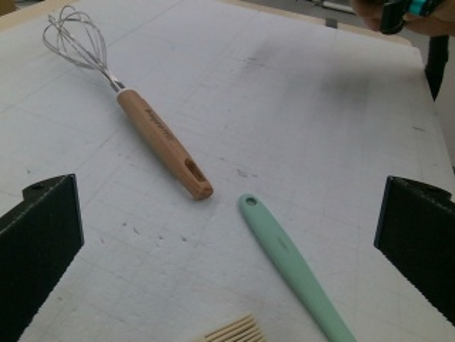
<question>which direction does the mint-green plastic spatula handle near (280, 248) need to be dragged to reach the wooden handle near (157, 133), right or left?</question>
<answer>left</answer>
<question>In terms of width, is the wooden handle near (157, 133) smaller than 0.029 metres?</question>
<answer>yep</answer>
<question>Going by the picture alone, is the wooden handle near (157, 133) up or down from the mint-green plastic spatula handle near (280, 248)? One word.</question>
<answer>up</answer>
